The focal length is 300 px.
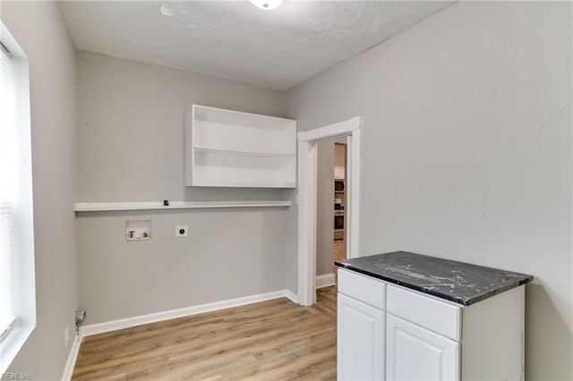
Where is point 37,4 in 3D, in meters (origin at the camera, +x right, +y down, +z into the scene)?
(-1.28, -0.95, 1.54)

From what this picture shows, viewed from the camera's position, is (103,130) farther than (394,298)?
Yes

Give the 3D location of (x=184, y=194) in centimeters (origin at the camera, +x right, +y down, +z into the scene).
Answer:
(-108, 4, 320)

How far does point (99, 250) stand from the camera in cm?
281

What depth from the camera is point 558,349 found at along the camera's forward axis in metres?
1.57

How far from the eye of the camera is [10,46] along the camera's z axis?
4.23 feet

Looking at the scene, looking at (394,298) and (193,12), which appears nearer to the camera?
(394,298)

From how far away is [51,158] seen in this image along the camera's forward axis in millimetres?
1795

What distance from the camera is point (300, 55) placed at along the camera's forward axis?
9.18ft

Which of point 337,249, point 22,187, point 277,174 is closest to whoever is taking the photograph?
point 22,187

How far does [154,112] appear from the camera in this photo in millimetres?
3055

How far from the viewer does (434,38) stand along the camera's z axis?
7.00 ft

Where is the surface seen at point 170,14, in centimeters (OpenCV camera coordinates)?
(-83, -125, 215)

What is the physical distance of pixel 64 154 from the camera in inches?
85.5

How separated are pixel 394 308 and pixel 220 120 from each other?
8.44ft

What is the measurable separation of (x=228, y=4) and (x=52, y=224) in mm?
1779

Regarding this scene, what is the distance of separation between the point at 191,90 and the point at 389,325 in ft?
9.48

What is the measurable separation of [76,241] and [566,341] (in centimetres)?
351

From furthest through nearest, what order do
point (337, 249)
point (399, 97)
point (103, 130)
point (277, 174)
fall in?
1. point (337, 249)
2. point (277, 174)
3. point (103, 130)
4. point (399, 97)

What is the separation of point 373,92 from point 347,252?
156 cm

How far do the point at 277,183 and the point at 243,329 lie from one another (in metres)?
1.63

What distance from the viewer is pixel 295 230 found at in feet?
12.0

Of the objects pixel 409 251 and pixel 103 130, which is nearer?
pixel 409 251
